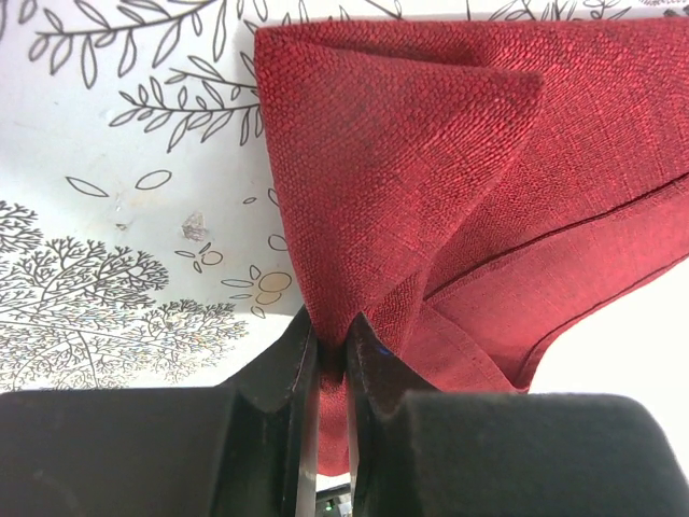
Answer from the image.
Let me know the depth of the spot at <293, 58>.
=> 7.4 cm
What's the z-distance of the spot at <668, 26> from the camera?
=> 9.6 cm
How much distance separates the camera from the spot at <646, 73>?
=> 10.3 cm
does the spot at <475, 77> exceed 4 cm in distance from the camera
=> yes
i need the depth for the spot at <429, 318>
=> 17.8 cm
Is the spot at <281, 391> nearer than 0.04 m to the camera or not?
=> no
